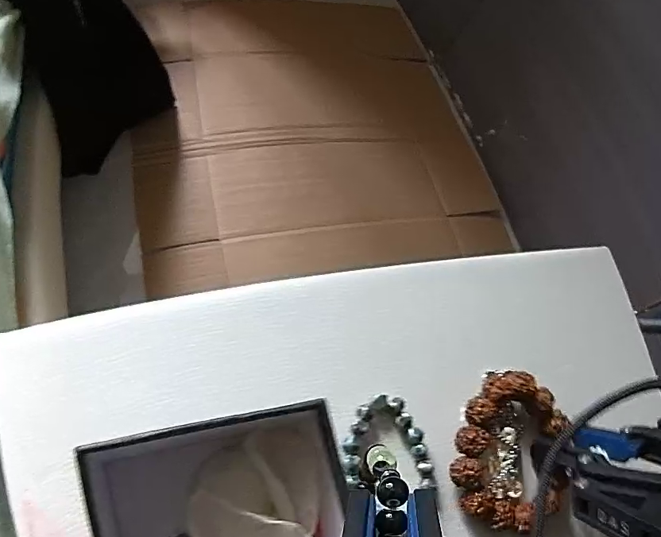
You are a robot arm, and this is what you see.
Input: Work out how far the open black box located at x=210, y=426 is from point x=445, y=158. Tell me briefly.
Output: 0.903 m
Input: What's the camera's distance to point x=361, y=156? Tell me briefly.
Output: 0.927 m from the camera.
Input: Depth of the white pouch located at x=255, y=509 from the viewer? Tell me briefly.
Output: The white pouch located at x=255, y=509 sits about 0.191 m away.
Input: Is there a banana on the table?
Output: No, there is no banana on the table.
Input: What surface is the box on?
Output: The box is on a white tabletop.
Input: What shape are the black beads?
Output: The black beads are round.
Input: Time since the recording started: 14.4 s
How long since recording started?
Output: 14.4 seconds
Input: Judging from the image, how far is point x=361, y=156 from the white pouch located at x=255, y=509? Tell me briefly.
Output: 0.807 m or so.
